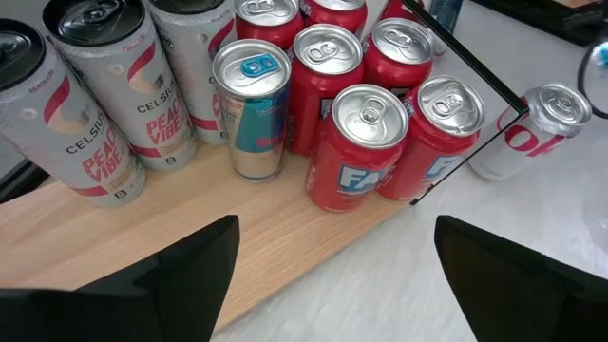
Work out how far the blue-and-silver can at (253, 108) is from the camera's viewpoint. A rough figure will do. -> 8 in
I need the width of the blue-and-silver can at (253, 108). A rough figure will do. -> 2 in
